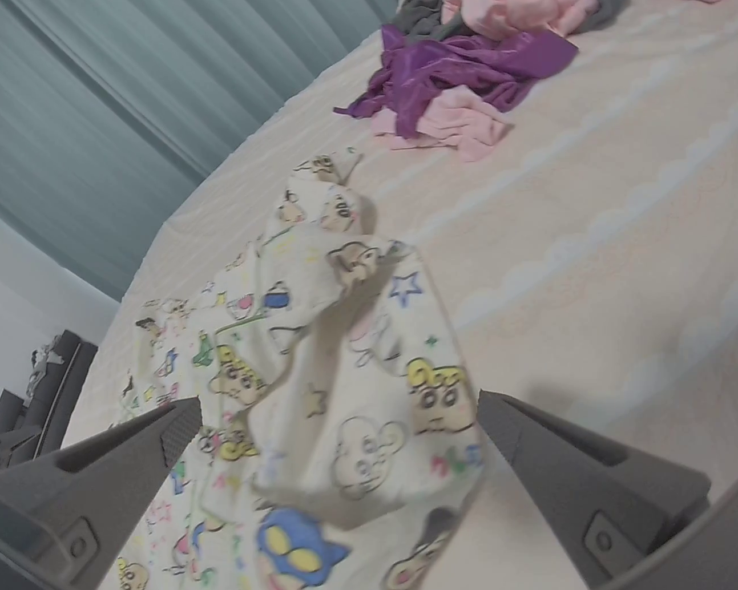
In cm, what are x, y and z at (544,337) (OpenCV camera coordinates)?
(8.4, 2.2, 13.3)

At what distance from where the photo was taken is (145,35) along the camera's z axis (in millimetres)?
799

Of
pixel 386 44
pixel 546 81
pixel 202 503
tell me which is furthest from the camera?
pixel 386 44

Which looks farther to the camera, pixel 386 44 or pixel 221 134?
pixel 221 134

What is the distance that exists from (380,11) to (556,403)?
1.65 meters

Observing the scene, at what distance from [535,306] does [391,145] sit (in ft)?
0.78

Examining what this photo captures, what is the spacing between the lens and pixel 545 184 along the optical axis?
0.18 metres

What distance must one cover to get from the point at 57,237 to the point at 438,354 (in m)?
2.69

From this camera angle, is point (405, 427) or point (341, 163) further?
point (341, 163)

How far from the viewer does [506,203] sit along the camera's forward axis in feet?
0.60

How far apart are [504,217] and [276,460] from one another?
0.705 ft

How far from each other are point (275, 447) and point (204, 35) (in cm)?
160.8

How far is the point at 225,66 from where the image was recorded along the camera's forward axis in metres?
1.03

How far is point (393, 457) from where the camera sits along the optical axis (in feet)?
0.47

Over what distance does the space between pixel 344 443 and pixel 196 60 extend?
5.343ft

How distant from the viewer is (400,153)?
28.9 cm

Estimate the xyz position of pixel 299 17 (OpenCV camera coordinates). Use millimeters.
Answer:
(-278, -1232, 944)

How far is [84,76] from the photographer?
81.4 cm

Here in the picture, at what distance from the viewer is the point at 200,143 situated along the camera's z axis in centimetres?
127.8

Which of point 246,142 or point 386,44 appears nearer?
point 386,44

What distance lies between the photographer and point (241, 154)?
906 millimetres

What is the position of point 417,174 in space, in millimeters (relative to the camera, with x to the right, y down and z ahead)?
(46, -107, 254)

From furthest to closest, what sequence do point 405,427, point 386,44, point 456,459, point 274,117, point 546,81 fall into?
point 274,117 > point 386,44 > point 546,81 > point 405,427 > point 456,459
